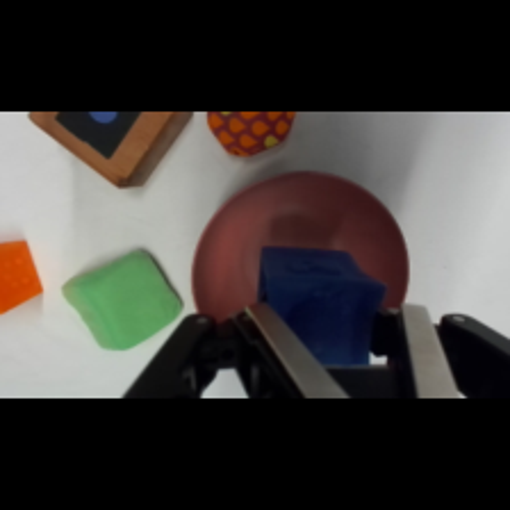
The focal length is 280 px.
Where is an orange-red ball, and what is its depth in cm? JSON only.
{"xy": [251, 128], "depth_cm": 20.6}
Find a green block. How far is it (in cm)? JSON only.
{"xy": [124, 299], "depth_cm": 25.1}
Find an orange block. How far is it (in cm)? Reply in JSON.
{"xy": [17, 274], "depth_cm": 26.3}
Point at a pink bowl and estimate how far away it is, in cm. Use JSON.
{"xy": [240, 233], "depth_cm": 26.2}
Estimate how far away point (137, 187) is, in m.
0.262
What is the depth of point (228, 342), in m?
0.107
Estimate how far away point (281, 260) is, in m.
0.142
